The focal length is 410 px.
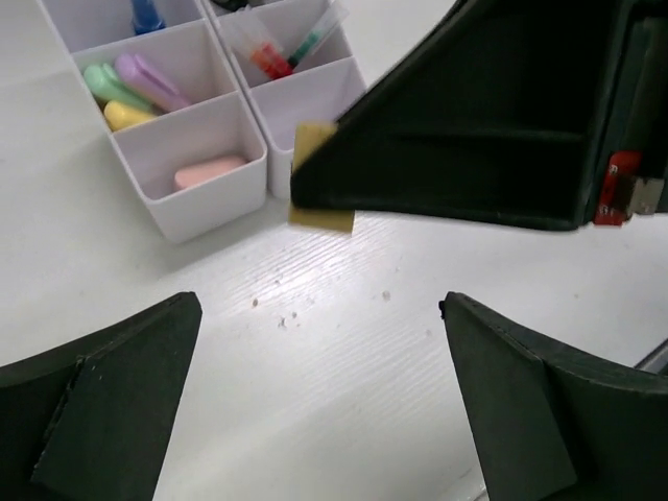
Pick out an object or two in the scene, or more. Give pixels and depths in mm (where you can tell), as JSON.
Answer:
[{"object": "white six-compartment organiser", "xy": [209, 214], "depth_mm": 321}, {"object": "pink stapler", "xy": [209, 171]}, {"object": "yellow tube", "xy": [124, 115], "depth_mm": 270}, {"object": "eraser", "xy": [313, 142], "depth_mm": 118}]

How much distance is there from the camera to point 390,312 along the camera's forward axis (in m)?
0.337

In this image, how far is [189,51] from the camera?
0.981 feet

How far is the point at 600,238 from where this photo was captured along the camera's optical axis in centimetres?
40.0

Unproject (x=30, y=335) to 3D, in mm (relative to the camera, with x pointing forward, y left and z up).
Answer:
(292, 221, -57)

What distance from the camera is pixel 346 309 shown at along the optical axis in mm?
333

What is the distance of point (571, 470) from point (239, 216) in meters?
0.316

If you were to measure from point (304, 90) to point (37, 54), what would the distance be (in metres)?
0.283

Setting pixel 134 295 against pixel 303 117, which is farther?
pixel 303 117

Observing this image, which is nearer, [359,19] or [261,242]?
[261,242]

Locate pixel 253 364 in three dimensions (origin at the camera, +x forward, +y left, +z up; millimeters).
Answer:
(305, 63, -81)

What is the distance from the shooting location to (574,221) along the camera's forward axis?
0.335 feet

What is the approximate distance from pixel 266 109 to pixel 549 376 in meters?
0.293

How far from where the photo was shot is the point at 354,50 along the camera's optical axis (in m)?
0.460

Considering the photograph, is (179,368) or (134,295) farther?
(134,295)

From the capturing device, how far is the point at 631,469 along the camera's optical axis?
5.9cm

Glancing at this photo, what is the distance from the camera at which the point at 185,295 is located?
13.9 centimetres

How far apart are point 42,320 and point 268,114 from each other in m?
0.229
